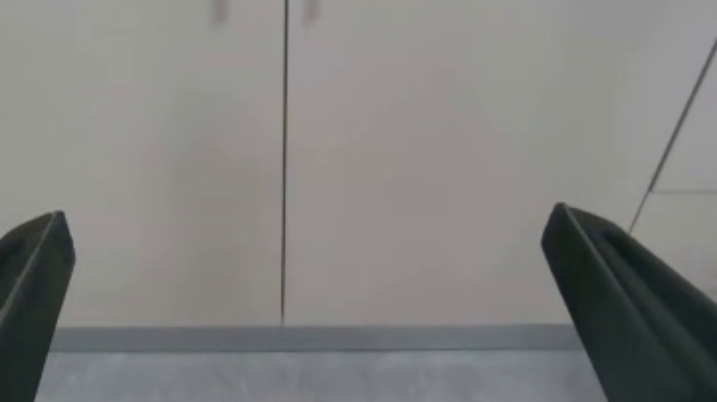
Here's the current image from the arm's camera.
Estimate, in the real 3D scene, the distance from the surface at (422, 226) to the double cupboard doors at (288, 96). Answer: 23cm
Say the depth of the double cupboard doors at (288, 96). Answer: 64cm
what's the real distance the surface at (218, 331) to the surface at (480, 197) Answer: 42cm
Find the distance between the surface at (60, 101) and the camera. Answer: 61cm
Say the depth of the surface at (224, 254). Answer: 76cm
